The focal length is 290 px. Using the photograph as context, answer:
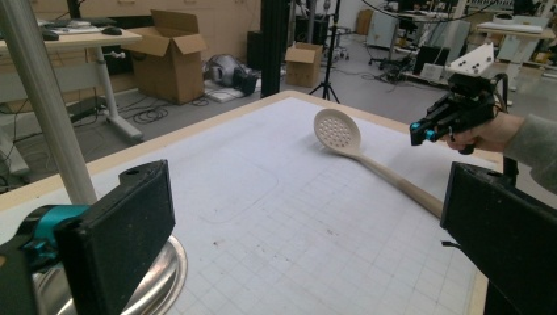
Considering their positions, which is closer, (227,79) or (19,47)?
(19,47)

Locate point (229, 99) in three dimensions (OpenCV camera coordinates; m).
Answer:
(-0.425, -0.502, 2.451)

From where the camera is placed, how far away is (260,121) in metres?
0.66

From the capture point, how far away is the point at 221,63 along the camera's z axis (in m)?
2.63

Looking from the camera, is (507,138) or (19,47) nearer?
(19,47)

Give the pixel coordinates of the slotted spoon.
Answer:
(367,162)

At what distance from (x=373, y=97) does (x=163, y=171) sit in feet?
9.72

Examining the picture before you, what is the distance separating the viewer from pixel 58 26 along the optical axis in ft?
4.74

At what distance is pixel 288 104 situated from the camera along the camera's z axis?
763 mm

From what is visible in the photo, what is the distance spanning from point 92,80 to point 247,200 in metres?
1.86

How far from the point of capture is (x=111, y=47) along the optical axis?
2.14 metres

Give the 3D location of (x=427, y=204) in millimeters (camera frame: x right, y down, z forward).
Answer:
(224, 70, 427)

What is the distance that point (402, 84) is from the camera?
3.30 meters

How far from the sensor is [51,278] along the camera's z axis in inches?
10.33

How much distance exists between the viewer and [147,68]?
2308mm

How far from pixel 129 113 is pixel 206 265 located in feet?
7.01

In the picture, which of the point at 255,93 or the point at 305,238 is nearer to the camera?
the point at 305,238

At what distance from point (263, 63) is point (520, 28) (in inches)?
118.33
